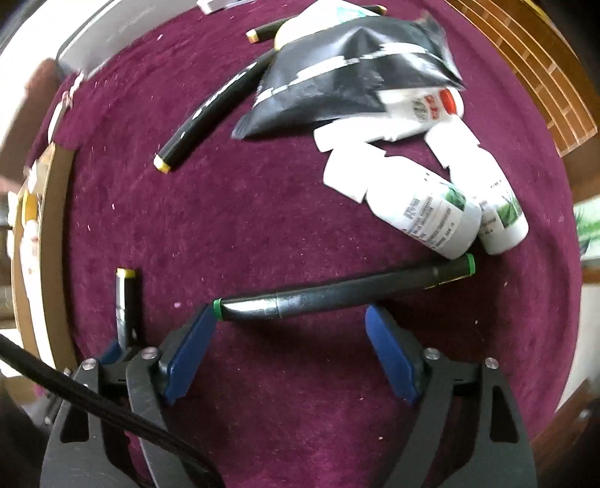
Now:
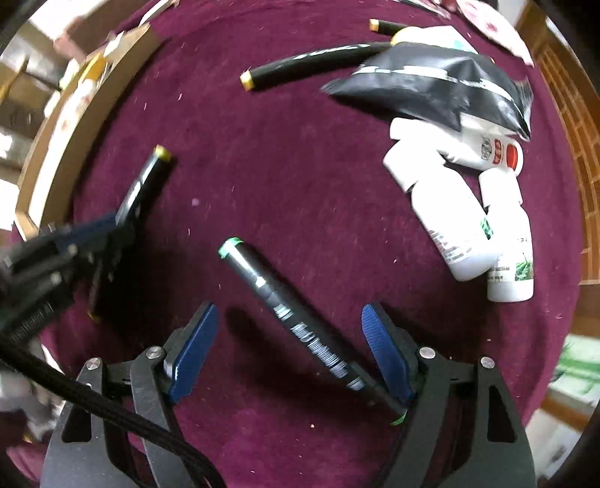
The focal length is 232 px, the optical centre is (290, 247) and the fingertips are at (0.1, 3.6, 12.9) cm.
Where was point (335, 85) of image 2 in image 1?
[243, 125]
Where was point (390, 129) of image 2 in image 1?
[316, 143]
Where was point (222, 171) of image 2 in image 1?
[184, 264]
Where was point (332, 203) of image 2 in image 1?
[296, 247]
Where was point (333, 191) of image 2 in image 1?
[291, 235]
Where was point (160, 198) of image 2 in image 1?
[146, 312]
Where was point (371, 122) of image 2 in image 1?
[294, 144]
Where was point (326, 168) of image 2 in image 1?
[273, 215]
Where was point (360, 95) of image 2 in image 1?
[270, 125]
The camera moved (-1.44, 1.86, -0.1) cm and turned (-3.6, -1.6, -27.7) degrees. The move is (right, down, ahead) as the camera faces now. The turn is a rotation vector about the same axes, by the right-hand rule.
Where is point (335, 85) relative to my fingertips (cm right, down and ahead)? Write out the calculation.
Match in image 1: (243, 125)
Lens distortion: too large to triangulate
Depth by eye ≈ 11.9 cm
Right of the camera ≈ 2.8 cm
Down from the camera ≈ -10.3 cm
From the fingertips = (right, down, depth) - fingertips = (2.8, -10.3, 11.9) - (0.1, 3.6, 12.9) = (2.7, -13.9, -1.0) cm
Would the fingertips close on that exact spot? no
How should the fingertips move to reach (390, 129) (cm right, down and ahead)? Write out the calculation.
Match in image 1: (316, 143)
Lens distortion: too large to triangulate
Depth by eye ≈ 11.4 cm
Right of the camera ≈ 5.9 cm
Down from the camera ≈ -6.9 cm
From the fingertips = (right, down, depth) - fingertips = (5.9, -6.9, 11.4) - (0.1, 3.6, 12.9) = (5.8, -10.5, -1.5) cm
Would the fingertips close on that exact spot? no
